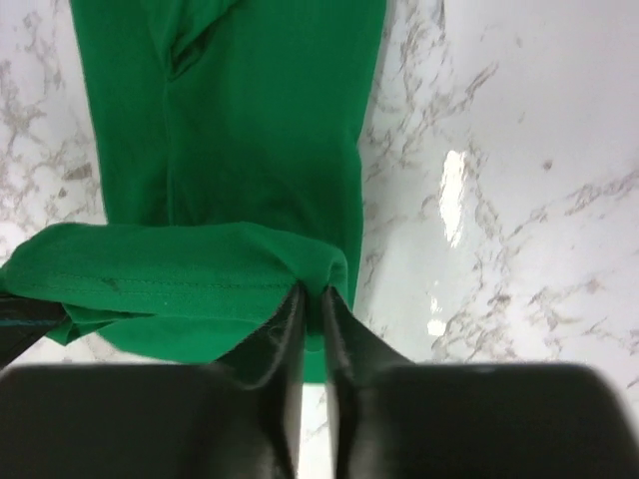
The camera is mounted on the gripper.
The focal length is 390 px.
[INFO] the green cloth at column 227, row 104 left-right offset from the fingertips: Left 2 in.
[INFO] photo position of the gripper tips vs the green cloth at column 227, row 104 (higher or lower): Lower.
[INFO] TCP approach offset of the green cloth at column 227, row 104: 4 in.
